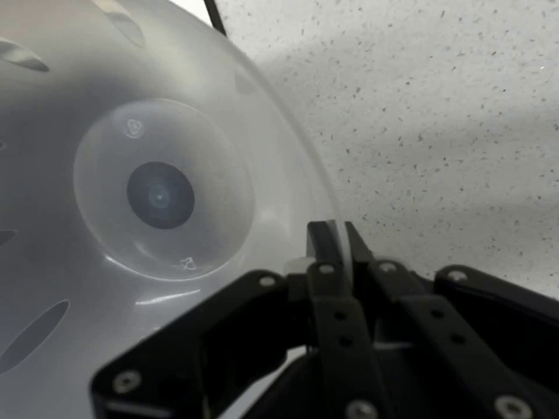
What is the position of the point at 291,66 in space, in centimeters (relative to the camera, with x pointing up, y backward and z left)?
(9.5, -28.3, -0.8)

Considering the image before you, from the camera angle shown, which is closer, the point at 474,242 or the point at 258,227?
the point at 258,227

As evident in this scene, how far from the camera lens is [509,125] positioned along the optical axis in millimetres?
281

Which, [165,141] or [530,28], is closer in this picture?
[165,141]

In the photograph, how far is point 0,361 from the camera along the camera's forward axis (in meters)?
0.198

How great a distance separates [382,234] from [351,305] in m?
0.229

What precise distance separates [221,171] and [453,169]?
163 mm

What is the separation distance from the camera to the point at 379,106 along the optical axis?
28.6 centimetres

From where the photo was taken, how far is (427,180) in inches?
11.84

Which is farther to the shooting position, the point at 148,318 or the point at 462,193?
the point at 462,193

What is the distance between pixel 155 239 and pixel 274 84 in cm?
13.1

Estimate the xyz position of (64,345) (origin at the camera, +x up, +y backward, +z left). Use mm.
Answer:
(-71, -215, 112)

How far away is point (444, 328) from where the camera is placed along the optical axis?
9.2 centimetres

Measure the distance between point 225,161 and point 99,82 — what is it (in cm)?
7.3

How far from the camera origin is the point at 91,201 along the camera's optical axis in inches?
9.33

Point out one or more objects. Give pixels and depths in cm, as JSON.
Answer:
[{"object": "bowl", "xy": [100, 192], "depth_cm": 23.6}]

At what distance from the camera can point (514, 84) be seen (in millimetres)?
272

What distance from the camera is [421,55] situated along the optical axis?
271mm
